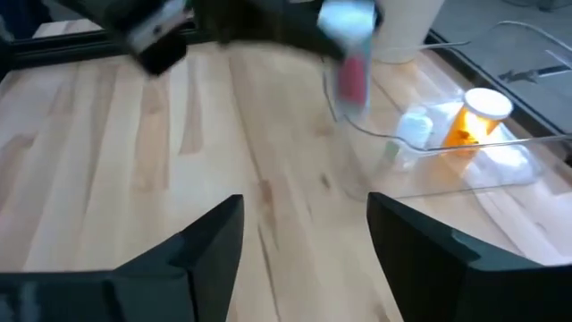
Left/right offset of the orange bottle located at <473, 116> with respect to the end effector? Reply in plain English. The sideways correction needed to align the end effector with the orange bottle located at <473, 116> is 19.1 centimeters right.
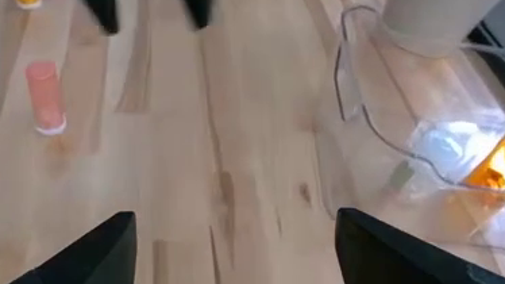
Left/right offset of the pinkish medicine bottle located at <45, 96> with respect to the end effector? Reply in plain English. The sideways correction needed to align the end effector with the pinkish medicine bottle located at <45, 96> is 13.5 centimeters left.
